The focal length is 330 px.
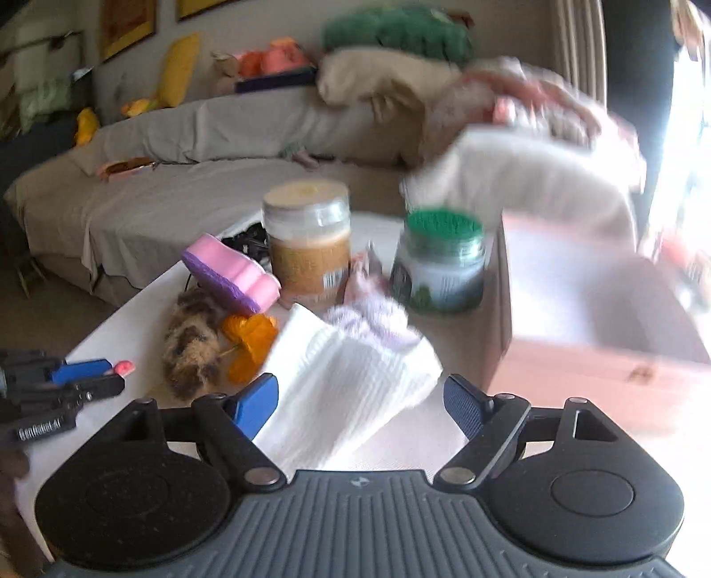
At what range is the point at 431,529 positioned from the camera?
0.043 meters

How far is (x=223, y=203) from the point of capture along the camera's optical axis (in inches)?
29.32

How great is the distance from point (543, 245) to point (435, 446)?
0.247 m

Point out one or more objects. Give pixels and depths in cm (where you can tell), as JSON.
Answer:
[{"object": "white cloth", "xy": [351, 377]}, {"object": "pink box", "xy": [591, 311], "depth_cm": 29.5}]

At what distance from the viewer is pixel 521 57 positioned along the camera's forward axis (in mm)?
803

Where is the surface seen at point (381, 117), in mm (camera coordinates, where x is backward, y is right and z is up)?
(-911, 67, 569)

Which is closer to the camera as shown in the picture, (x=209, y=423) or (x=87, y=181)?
(x=209, y=423)

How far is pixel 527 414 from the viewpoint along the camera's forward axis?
3.17 inches

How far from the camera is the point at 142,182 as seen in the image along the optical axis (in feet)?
3.306

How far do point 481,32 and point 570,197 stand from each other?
0.939m

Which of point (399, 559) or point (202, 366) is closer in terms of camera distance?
point (399, 559)

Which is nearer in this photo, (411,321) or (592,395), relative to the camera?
(592,395)

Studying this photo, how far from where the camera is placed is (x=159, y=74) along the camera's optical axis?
1250 mm

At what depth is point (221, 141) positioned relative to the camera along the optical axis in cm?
115.0

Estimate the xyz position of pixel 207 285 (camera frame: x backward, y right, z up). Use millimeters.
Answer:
(-260, -128, 14)

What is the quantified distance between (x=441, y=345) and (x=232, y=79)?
54.38 inches

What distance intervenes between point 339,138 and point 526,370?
101.0cm

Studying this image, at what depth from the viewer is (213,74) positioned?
116.5 cm
